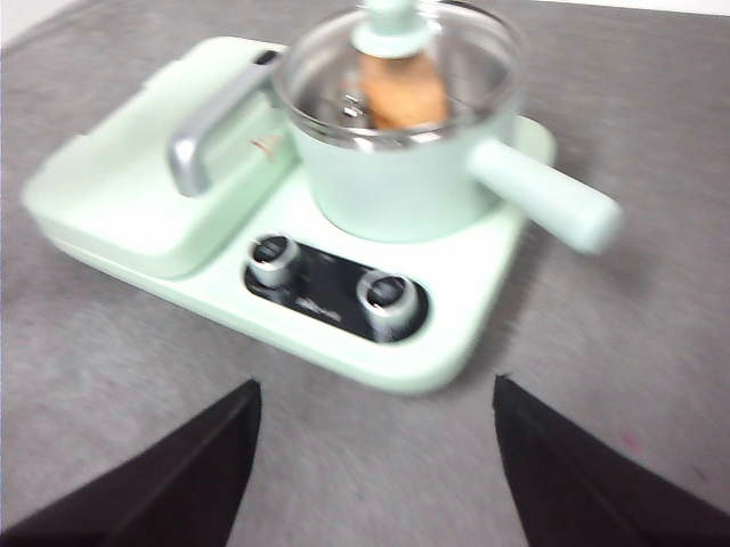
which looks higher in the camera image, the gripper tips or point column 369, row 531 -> the gripper tips
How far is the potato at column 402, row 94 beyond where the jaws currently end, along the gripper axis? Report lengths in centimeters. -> 23.8
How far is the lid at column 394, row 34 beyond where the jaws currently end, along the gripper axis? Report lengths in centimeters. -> 22.6
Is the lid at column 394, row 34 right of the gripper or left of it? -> right
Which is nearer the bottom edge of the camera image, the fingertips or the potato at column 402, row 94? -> the fingertips
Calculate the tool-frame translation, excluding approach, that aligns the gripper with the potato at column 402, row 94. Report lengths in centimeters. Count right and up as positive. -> [1.7, 5.9]
